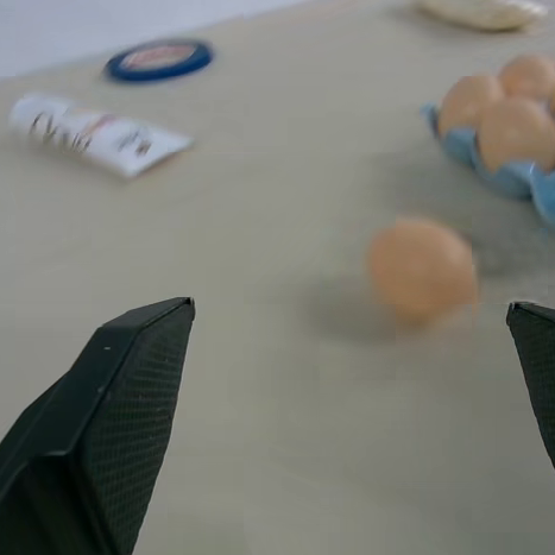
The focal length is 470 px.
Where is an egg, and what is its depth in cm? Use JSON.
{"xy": [474, 94], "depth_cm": 26.9}
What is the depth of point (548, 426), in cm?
8.6
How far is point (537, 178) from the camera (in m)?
0.218
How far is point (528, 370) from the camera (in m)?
0.096
